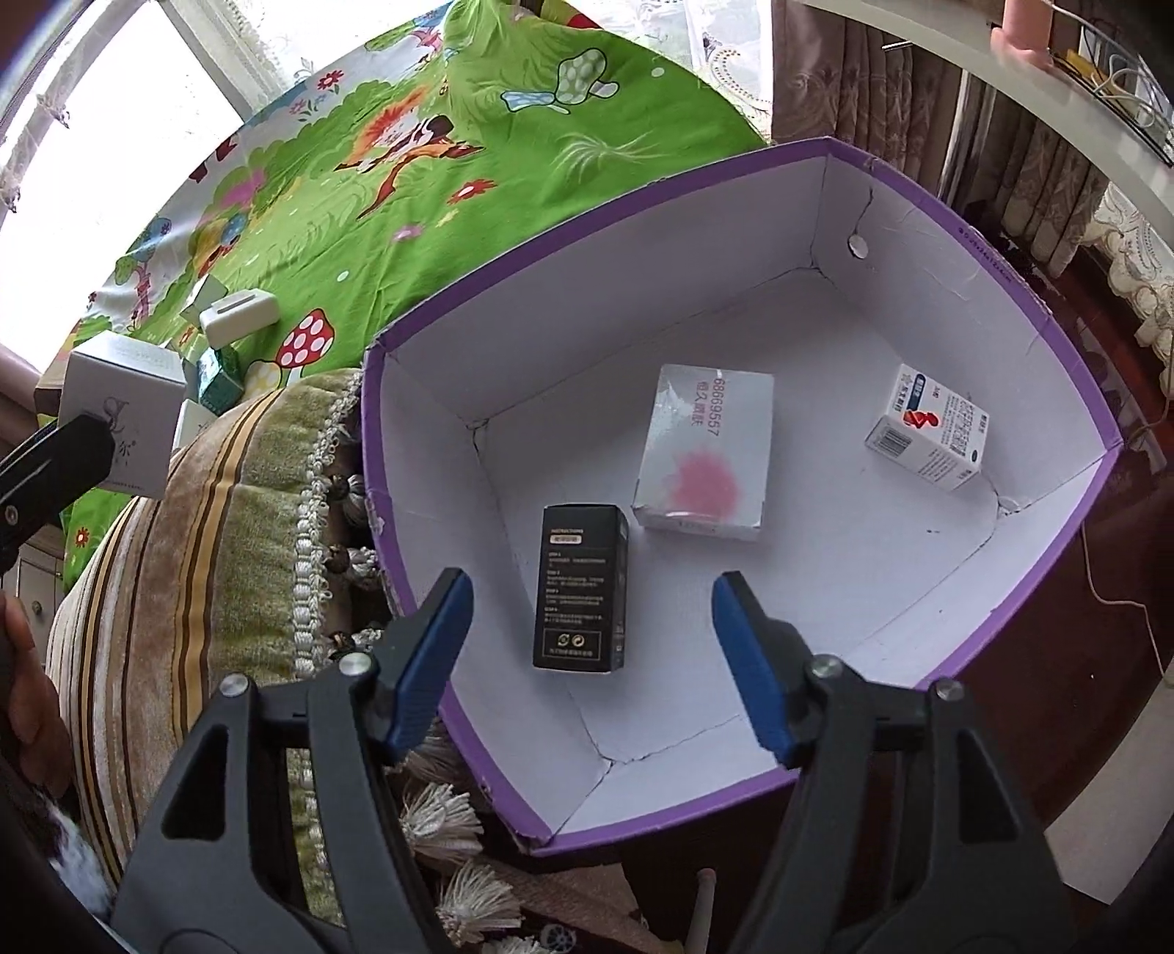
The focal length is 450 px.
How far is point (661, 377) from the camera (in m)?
0.250
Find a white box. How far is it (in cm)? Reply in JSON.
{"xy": [927, 428], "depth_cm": 19.5}
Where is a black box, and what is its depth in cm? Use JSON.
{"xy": [585, 538], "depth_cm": 21.9}
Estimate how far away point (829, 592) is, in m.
0.213
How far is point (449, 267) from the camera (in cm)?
22.0
